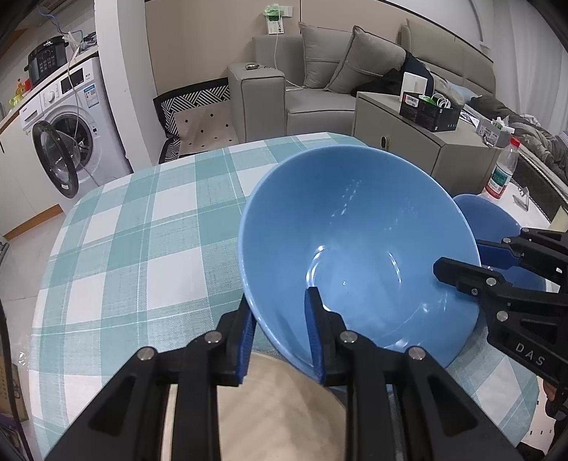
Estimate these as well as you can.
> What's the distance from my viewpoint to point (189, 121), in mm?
about 1426 mm
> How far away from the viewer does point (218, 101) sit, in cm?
about 138.6 cm
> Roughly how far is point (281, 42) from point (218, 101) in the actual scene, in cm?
about 61.5 cm
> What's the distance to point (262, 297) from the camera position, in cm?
about 11.5 cm
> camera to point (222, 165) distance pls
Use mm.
about 404 mm
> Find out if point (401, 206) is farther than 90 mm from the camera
yep
